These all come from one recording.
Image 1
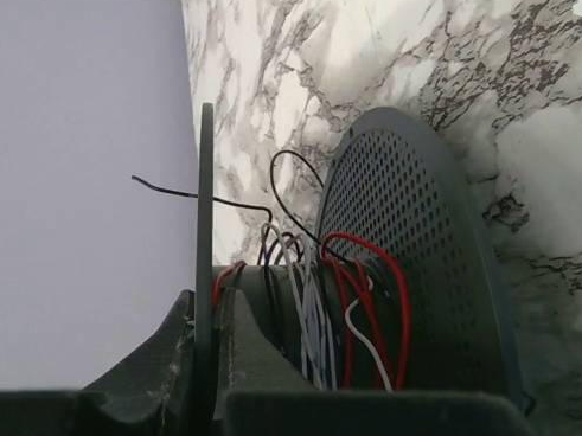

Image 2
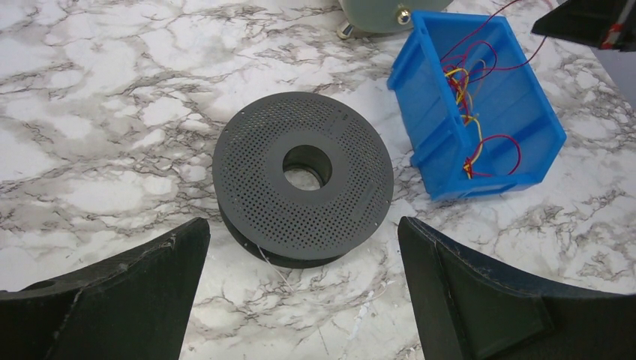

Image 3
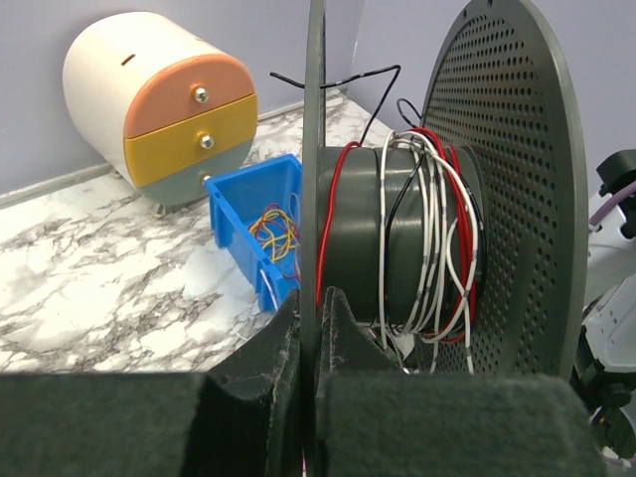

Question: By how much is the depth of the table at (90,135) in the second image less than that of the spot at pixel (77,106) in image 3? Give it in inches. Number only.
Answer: 10

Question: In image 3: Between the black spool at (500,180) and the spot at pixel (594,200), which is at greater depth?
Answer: spot at pixel (594,200)

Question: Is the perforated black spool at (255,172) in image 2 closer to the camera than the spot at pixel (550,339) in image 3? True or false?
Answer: False.

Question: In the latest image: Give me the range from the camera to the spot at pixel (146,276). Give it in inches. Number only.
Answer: 25

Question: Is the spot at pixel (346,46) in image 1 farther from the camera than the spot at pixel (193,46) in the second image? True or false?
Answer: False.

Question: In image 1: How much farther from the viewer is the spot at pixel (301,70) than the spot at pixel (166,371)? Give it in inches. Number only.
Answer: 9

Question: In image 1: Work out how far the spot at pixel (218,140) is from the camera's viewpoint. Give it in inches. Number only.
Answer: 19

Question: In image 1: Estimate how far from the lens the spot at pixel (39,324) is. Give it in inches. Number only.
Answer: 21

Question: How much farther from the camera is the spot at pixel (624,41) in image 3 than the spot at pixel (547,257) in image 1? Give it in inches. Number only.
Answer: 18

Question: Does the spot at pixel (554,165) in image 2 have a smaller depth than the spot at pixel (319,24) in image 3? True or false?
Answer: False.

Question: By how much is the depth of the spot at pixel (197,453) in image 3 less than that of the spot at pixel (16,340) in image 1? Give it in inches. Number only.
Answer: 19

